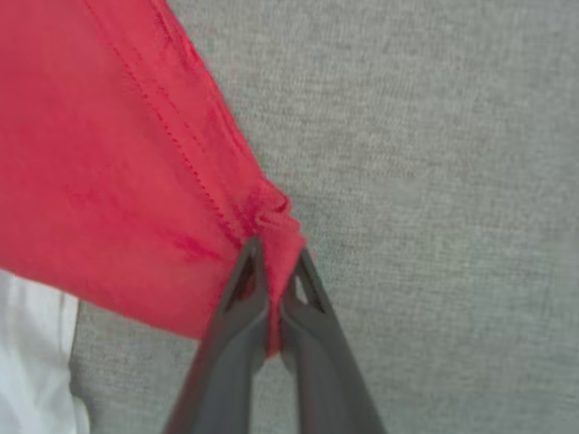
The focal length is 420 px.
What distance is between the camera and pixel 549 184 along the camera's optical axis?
5.24 inches

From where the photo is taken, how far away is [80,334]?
5.67 inches

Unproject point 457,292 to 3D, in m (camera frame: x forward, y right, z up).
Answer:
(0.134, 0.052, -0.023)

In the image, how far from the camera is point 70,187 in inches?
5.21

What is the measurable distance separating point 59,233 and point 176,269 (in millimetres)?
43

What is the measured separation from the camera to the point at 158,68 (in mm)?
127

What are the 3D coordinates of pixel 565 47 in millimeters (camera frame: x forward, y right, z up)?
(132, 85, 52)

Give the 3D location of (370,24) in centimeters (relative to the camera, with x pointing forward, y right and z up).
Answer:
(12.9, 2.5, 6.0)

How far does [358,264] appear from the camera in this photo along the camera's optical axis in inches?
5.27

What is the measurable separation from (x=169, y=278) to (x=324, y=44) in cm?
8.9

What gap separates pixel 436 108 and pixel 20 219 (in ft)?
0.463

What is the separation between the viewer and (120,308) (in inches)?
5.42

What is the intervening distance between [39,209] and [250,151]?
7.5 centimetres

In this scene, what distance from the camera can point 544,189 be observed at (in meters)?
0.133

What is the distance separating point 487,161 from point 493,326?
0.051 m

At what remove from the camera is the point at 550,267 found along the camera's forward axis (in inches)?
5.22

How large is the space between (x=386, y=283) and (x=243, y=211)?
50mm

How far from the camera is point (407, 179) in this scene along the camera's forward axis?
0.132 metres
